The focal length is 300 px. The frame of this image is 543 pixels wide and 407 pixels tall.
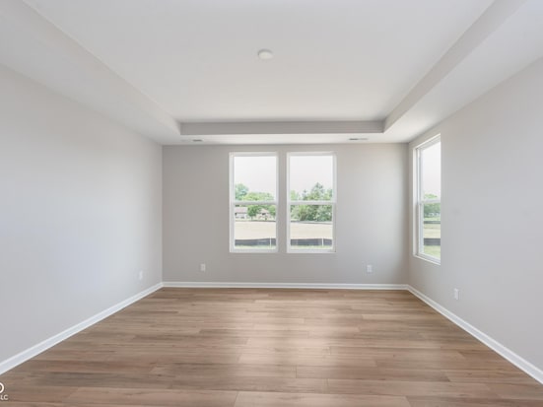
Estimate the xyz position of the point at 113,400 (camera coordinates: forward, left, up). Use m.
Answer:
(2.07, 1.06, -1.33)

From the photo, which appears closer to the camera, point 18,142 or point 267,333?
point 18,142

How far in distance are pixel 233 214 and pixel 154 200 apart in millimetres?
1277

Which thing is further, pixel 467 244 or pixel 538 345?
pixel 467 244

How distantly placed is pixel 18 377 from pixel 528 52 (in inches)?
174

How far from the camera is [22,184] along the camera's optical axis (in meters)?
2.58

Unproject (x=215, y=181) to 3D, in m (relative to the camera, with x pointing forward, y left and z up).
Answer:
(5.10, 0.94, 0.37)

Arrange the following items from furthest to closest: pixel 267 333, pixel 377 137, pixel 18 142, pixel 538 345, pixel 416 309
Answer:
pixel 377 137
pixel 416 309
pixel 267 333
pixel 18 142
pixel 538 345

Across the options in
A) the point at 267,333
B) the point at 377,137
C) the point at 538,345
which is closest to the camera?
the point at 538,345

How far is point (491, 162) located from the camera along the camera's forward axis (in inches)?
107

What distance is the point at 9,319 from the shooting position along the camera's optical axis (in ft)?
8.07

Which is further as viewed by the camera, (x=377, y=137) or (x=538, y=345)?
(x=377, y=137)

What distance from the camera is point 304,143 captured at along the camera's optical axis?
494 cm

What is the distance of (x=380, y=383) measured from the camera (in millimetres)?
2177

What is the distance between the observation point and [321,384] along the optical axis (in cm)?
218

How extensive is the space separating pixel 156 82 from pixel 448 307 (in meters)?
4.14

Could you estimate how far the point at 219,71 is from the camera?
2.83 m

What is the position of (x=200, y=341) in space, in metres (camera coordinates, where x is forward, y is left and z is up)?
(2.95, 0.69, -1.34)

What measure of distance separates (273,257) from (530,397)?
3556mm

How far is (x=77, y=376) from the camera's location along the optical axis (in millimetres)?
2364

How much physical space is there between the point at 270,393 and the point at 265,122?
133 inches

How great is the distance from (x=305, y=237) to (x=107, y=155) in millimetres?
3135

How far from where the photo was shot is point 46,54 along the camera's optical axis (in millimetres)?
2219
